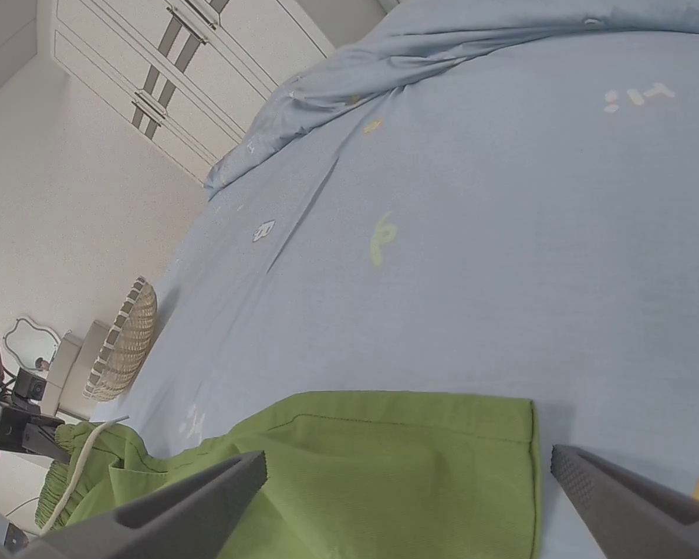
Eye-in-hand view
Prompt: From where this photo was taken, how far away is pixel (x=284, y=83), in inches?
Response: About 40.7 in.

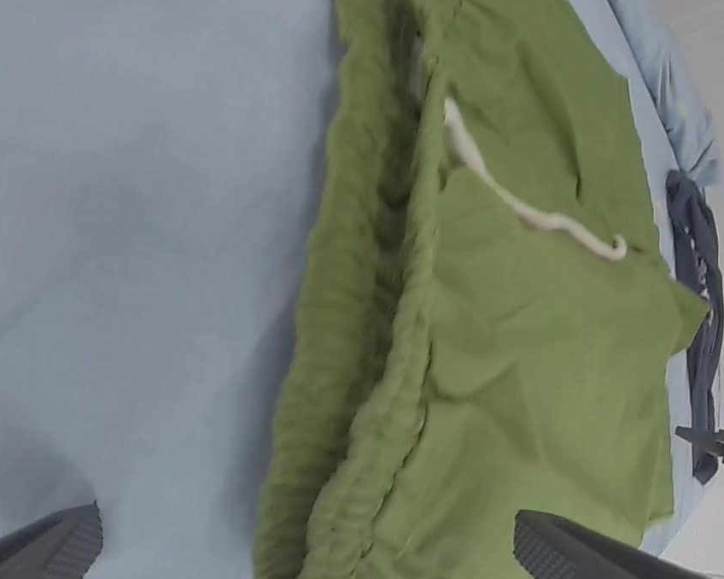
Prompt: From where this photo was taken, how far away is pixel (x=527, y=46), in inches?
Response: About 7.0 in.

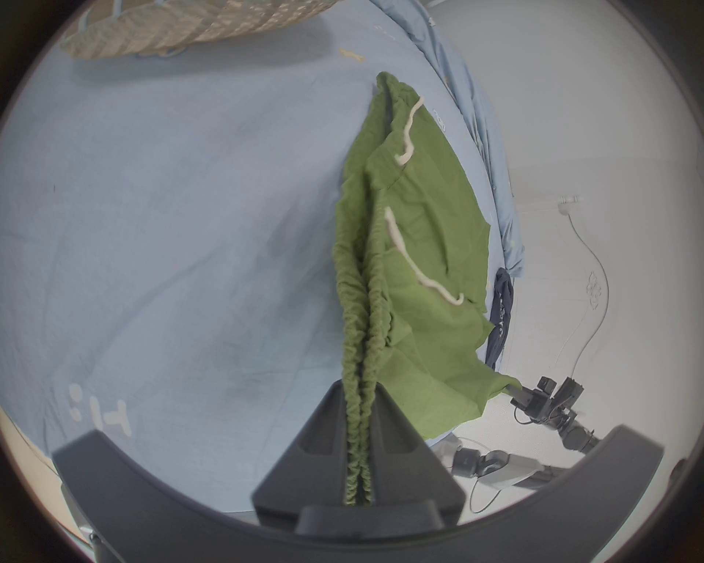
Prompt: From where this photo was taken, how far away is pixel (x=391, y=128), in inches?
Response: About 6.3 in.

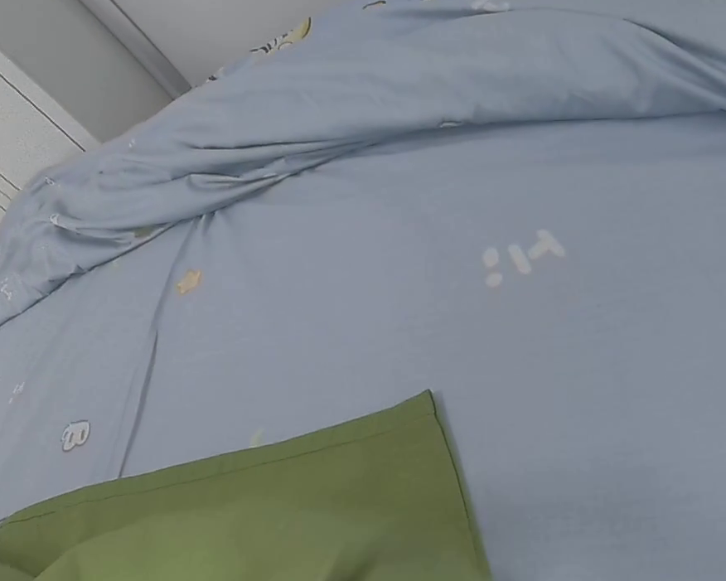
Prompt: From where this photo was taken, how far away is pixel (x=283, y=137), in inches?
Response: About 16.3 in.

